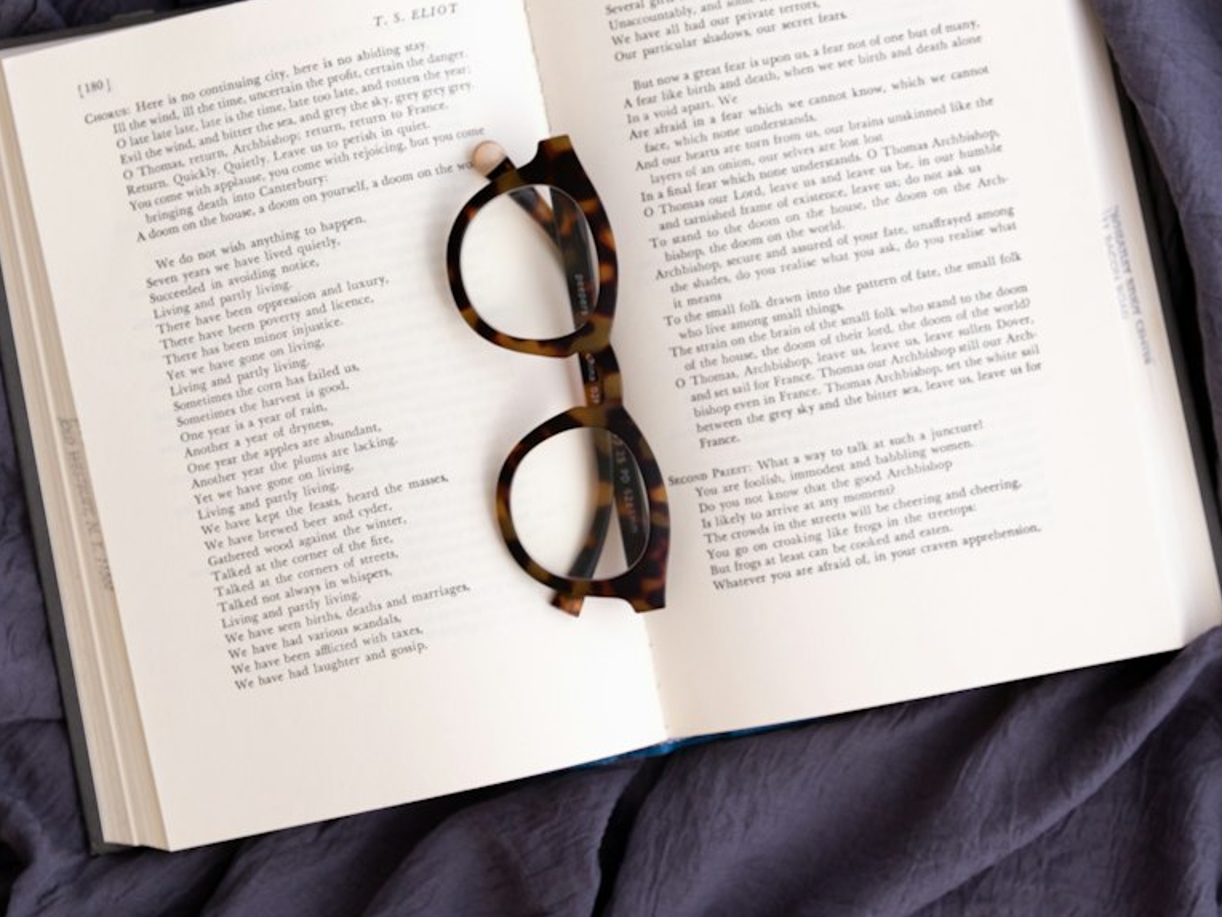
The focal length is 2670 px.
Give me the longest visible dimension of the eyeglasses. Use cm. Format: JSON

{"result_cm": 13.1}

Grasp planning: width of the left book page at pixel (282, 405)? Use cm. Format: JSON

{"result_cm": 15.3}

Guess the length of the left book page at pixel (282, 405). Use cm. Format: JSON

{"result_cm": 23.0}

How far is the open book at pixel (754, 352) to the left book page at pixel (282, 405)? Use cm. Format: JSON

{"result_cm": 13.5}

Looking at this photo, what's the depth of the eyeglasses? Use cm. Format: JSON

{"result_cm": 76.0}

